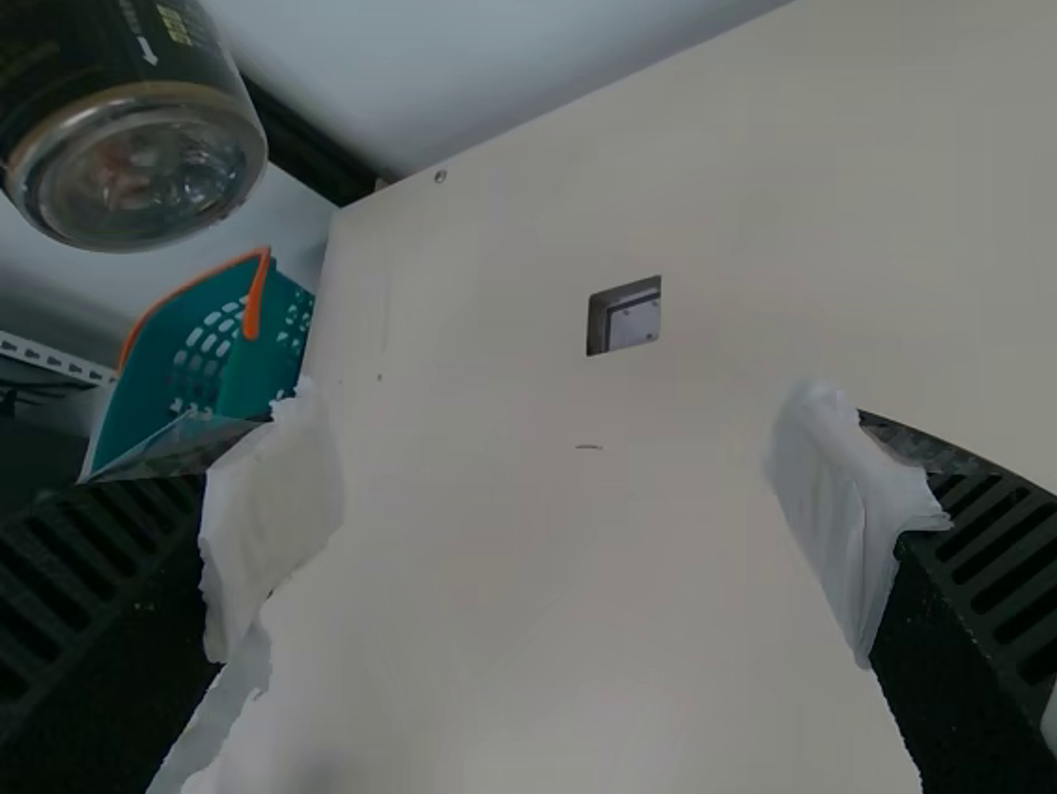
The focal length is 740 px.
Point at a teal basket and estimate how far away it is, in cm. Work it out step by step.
Pixel: (213, 350)
Edges: (109, 406), (312, 304)
Size in pixels = √((312 - 109)² + (406 - 304)²) = 227 px
Real size ≈ 26.5 cm
Depth = focal length · real size / size in pixels = 740 · 26.5 / 227 = 86.4 cm
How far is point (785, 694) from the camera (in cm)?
39.3
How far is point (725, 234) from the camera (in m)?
0.501
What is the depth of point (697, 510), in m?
0.454
